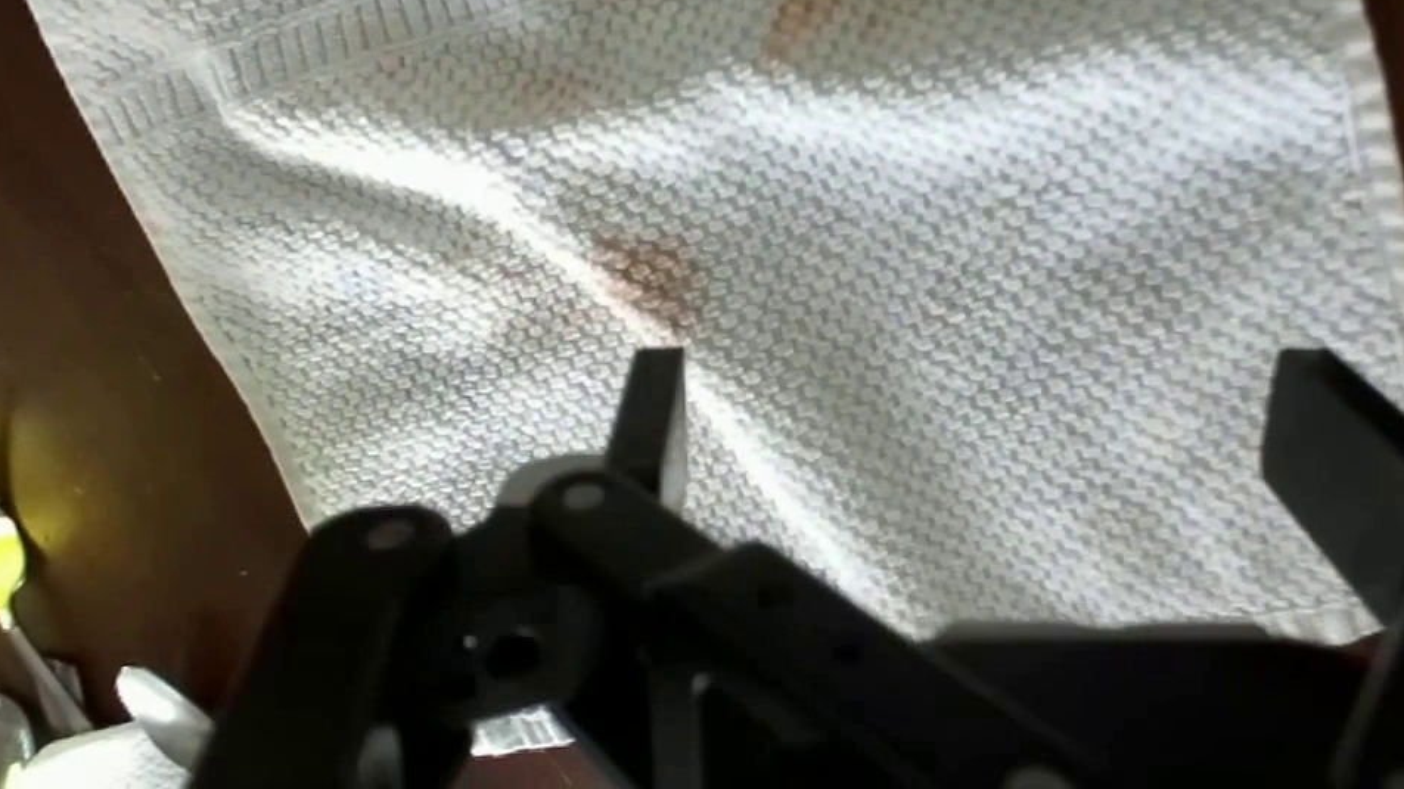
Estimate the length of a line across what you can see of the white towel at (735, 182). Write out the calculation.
Physical span ≈ 30.8 cm
Endpoints: (120, 182), (1401, 182)
Span in the image = 1401 - 120 = 1281 px
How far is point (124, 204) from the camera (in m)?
0.30
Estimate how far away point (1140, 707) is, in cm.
8.7
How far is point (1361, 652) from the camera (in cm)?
25.1
